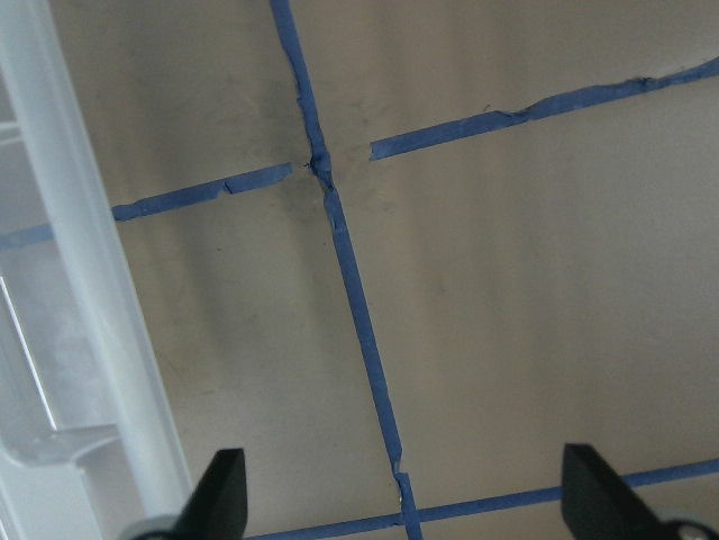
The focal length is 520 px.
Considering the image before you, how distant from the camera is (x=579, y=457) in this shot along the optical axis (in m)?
0.135

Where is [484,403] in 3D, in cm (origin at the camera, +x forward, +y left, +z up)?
(32.7, -7.5, -8.6)

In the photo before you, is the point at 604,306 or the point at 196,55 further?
the point at 604,306

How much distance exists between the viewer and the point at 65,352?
0.336 meters

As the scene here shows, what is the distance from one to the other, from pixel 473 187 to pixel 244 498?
20.9 centimetres

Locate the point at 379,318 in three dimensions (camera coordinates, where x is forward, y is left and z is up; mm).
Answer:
(318, -8, -32)

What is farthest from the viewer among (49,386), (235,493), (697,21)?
(49,386)

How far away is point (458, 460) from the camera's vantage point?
338 mm

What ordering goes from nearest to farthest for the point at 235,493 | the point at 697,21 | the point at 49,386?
the point at 235,493 → the point at 697,21 → the point at 49,386

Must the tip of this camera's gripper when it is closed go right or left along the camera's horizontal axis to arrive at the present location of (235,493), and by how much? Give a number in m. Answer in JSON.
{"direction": "left", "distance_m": 0.045}

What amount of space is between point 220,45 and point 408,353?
20.8 centimetres

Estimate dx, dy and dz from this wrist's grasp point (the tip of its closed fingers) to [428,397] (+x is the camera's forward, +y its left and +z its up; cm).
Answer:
(16.9, -2.9, -2.3)

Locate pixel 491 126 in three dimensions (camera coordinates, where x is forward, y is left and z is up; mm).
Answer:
(286, -69, 77)

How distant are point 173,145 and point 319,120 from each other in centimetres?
8.6

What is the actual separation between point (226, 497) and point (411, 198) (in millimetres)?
206

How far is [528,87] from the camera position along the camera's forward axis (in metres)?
0.280

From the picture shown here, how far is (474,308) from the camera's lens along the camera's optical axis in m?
0.313

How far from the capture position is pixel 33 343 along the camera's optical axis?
13.22 inches

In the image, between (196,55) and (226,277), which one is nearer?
(196,55)

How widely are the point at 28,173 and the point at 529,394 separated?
333mm

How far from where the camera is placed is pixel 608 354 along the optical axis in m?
0.314

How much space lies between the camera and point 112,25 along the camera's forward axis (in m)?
0.286

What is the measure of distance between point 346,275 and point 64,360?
194mm

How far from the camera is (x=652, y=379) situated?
0.316 meters

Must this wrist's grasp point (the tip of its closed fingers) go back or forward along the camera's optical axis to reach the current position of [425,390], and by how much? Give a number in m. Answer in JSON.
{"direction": "forward", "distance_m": 0.168}

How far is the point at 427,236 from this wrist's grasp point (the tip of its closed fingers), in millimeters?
165

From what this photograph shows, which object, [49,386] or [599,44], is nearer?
[599,44]
